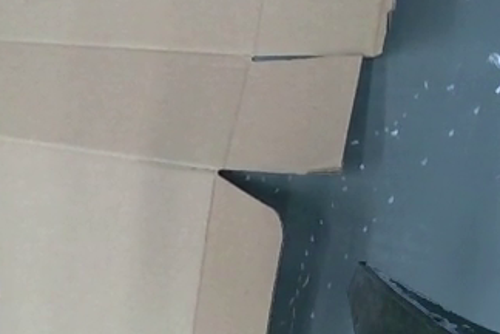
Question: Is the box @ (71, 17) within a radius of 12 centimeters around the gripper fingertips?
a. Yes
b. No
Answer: b. No

